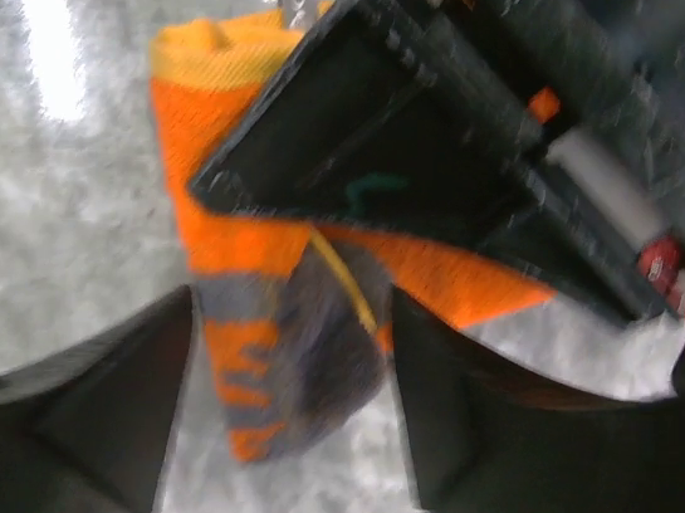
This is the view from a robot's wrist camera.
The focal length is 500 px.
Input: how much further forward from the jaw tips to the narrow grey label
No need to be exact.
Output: approx. 9 cm
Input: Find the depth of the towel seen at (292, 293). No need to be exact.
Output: approx. 16 cm
